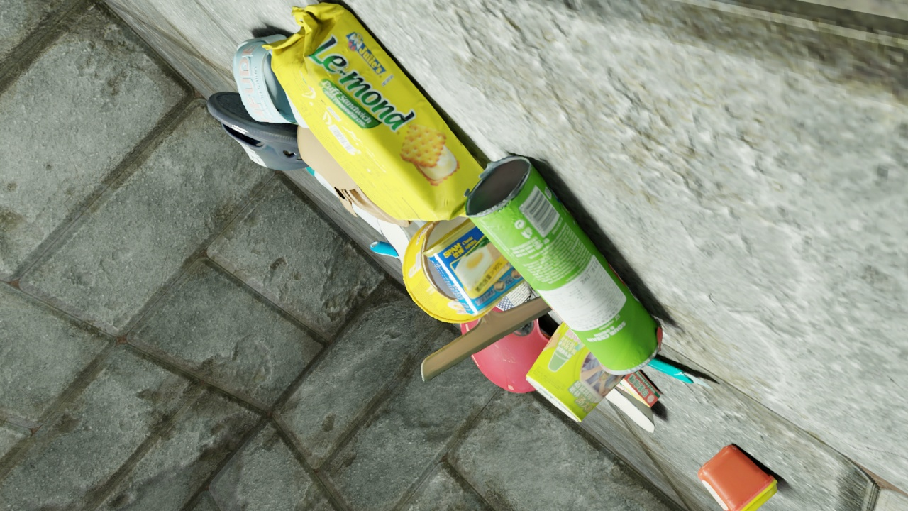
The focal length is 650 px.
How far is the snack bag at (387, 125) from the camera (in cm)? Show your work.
Edge pixels: (292, 14), (463, 213)
Actual span across the view ~ 25.6 cm
Span in pixels = sqrt((463 - 292)**2 + (213 - 14)**2) = 262 px
Depth = focal length * actual span / span in pixels = 650 * 25.6 / 262 = 63.5 cm
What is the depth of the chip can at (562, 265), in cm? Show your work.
Edge pixels: (483, 171), (645, 364)
Actual span across the view ~ 22.6 cm
Span in pixels = sqrt((645 - 483)**2 + (364 - 171)**2) = 252 px
Depth = focal length * actual span / span in pixels = 650 * 22.6 / 252 = 58.3 cm
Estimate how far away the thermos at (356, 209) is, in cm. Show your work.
Edge pixels: (306, 171), (381, 229)
Actual span across the view ~ 18.1 cm
Span in pixels = sqrt((381 - 306)**2 + (229 - 171)**2) = 95 px
Depth = focal length * actual span / span in pixels = 650 * 18.1 / 95 = 123.8 cm
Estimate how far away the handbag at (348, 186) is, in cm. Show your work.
Edge pixels: (297, 128), (406, 227)
Actual span across the view ~ 18.8 cm
Span in pixels = sqrt((406 - 297)**2 + (227 - 128)**2) = 147 px
Depth = focal length * actual span / span in pixels = 650 * 18.8 / 147 = 83.1 cm
